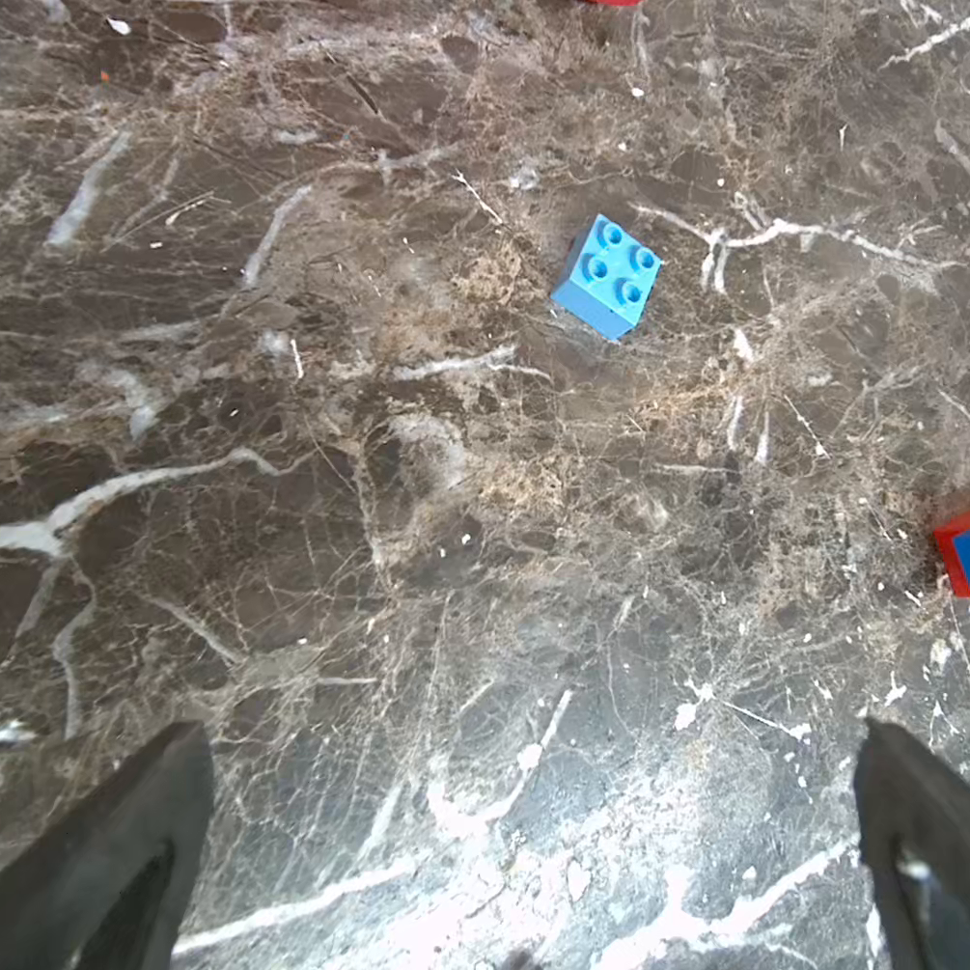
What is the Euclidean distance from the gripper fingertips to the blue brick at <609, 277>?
18.3 centimeters
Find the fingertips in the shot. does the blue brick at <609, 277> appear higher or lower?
higher
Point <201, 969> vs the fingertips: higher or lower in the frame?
lower
